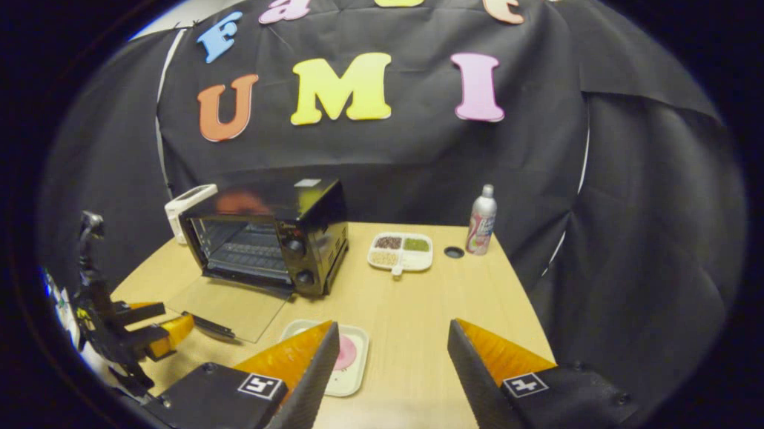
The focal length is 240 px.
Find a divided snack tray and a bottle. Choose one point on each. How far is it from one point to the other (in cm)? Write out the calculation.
Divided snack tray: pixel (400, 250), depth ≈ 60.3 cm
Bottle: pixel (486, 207), depth ≈ 52.9 cm
Gap in the image plane ≈ 23.7 cm
Depth gap = 60.3 − 52.9 = 7.4 cm
Distance = √(gap in the image plane² + depth gap²) = √(23.7² + 7.4²) = 24.8 cm
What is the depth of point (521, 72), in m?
0.516
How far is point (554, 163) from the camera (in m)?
0.639
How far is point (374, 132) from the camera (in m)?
0.694
